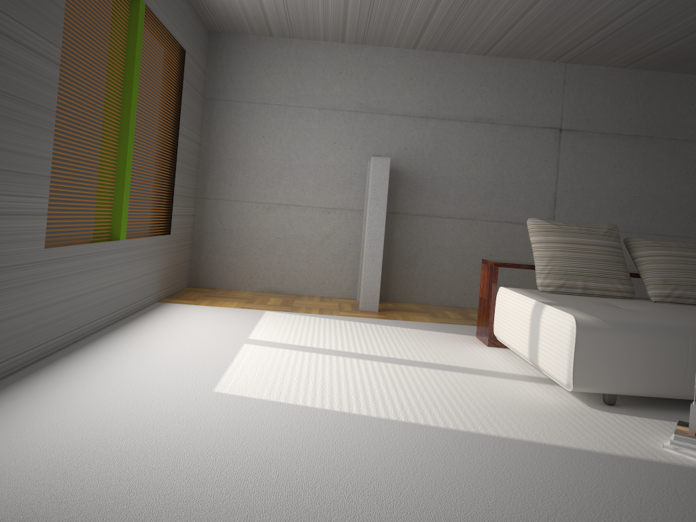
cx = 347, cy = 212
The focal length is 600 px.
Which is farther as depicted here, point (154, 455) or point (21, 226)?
point (21, 226)

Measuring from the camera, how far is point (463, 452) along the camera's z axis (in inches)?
104

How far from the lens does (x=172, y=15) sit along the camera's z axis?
5698mm

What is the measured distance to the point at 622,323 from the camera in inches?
138

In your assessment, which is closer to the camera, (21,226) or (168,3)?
(21,226)

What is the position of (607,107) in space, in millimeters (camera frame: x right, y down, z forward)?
(3255, -1321, 7542)

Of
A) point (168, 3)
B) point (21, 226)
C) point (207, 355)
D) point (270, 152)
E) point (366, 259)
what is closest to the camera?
point (21, 226)

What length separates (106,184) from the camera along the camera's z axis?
4754 mm

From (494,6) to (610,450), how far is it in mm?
4328

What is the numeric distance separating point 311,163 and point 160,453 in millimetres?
5284

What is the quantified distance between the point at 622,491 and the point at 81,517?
198cm

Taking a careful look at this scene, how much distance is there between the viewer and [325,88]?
7426 millimetres

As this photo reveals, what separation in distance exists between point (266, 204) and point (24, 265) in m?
4.21

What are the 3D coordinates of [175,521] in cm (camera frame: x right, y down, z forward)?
(-54, 96, 187)

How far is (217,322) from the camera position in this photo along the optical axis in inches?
204

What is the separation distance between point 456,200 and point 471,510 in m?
5.59

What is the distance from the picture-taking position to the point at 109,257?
4.56 m

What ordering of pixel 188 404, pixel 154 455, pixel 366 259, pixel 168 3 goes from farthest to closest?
pixel 366 259 → pixel 168 3 → pixel 188 404 → pixel 154 455

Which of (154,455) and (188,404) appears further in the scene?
(188,404)

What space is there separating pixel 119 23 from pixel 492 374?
388 cm

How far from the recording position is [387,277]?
7437 millimetres

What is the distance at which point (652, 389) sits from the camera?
3.49 meters

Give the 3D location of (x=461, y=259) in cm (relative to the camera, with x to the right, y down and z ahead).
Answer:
(141, 59, 747)
